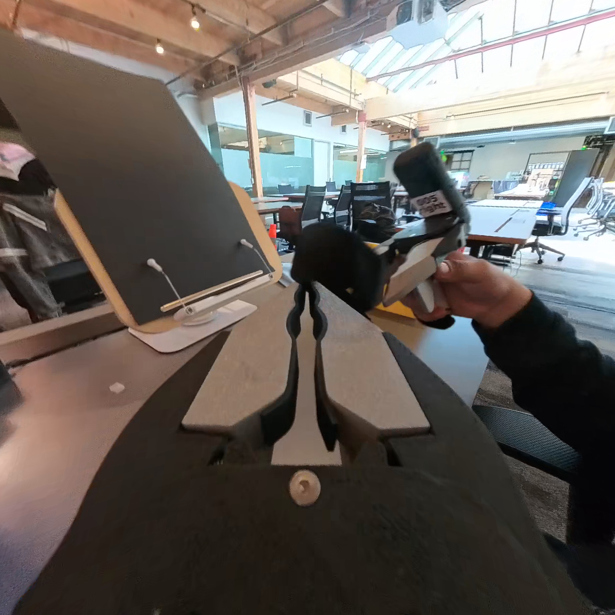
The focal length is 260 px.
real distance the spot at pixel (339, 472) to the spot at pixel (64, 591) (m):
0.05
direct distance the spot at pixel (9, 129)–the spot at pixel (54, 267) (m):
5.28
Euclidean the spot at pixel (199, 398)–the spot at pixel (41, 194) (m):
2.03
